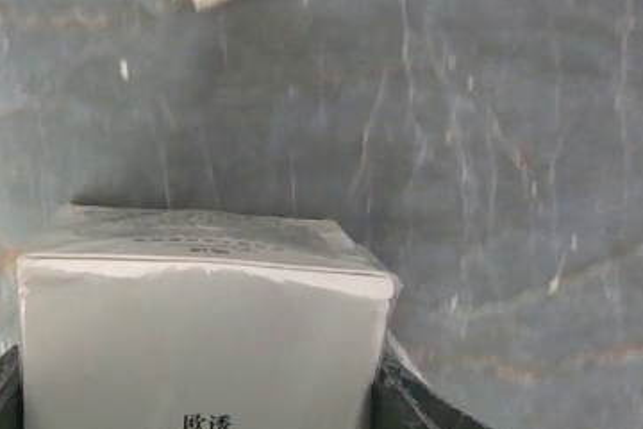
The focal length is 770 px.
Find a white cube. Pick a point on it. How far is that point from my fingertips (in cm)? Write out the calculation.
Where the fingertips would meet: pixel (200, 359), depth ~ 15.0 cm
White cube: pixel (204, 315), depth ~ 11.4 cm
Ahead = object depth - fingertip depth = 11.4 - 15.0 = -3.6 cm
Right of the fingertips ~ 0.1 cm
Down from the fingertips ~ -1.0 cm
Distance = sqrt(ahead**2 + right**2 + down**2) = sqrt((-3.6)**2 + 0.1**2 + (-1.0)**2) = 3.7 cm
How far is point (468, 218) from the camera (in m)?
0.17
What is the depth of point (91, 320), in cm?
11.3
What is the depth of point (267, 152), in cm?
16.2
